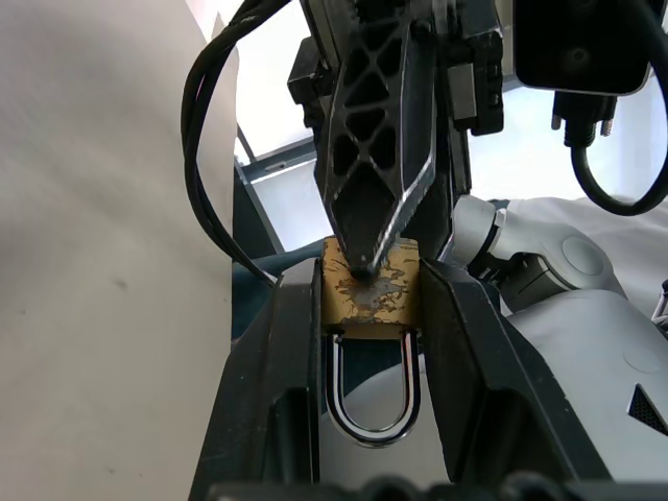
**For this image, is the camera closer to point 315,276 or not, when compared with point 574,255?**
yes

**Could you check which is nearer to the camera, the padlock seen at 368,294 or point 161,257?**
the padlock seen at 368,294

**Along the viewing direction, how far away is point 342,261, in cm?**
9.3 cm

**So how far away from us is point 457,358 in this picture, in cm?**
6.9 cm

